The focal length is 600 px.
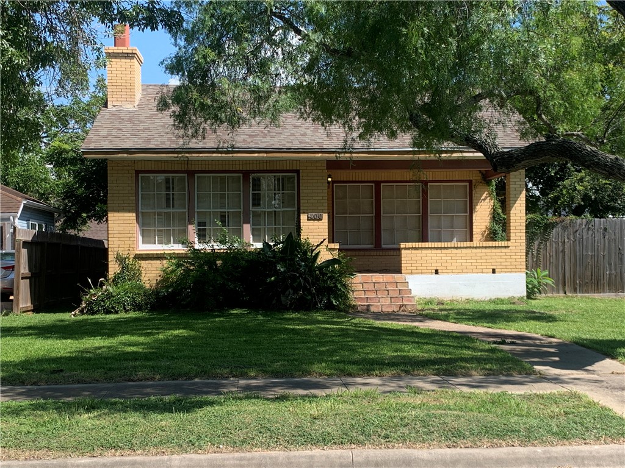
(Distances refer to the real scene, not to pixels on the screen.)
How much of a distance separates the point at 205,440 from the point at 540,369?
16.0 feet

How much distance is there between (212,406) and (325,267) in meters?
7.68

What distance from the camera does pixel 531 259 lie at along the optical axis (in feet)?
55.8

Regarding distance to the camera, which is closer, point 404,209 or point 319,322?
point 319,322

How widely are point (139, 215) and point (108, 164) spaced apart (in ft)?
4.91

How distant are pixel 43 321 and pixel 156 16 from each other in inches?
267

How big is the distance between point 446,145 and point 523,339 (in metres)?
4.21

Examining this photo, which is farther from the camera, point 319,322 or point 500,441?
point 319,322

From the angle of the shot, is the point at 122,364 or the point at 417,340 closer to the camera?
the point at 122,364

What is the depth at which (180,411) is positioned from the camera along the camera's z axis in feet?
19.6

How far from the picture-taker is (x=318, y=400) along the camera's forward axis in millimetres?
6320

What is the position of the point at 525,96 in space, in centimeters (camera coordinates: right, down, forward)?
(388, -250, 1095)

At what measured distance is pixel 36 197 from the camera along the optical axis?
1348 inches

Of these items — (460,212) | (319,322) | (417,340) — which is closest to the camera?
(417,340)

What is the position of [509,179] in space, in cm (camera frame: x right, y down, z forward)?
(527, -146, 1606)

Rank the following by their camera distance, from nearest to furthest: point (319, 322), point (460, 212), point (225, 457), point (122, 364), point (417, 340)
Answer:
point (225, 457) → point (122, 364) → point (417, 340) → point (319, 322) → point (460, 212)

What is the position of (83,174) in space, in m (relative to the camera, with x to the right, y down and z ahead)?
(-7.96, -2.07, 20.97)

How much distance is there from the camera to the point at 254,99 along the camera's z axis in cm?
1195

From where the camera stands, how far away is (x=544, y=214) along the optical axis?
2144cm

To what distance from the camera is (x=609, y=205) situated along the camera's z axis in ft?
70.0

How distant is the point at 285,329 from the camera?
35.8ft

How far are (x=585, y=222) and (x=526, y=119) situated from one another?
265 inches

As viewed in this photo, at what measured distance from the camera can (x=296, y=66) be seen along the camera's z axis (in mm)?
11094
